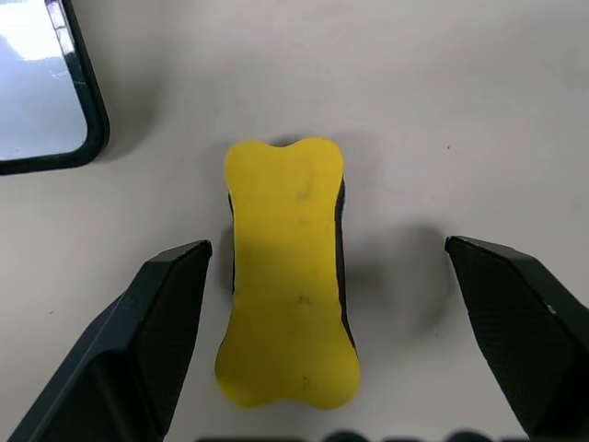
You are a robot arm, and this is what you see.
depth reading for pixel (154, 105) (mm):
106
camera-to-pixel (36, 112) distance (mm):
94
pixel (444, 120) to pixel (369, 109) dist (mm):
23
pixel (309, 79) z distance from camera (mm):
107
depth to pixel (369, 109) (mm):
108
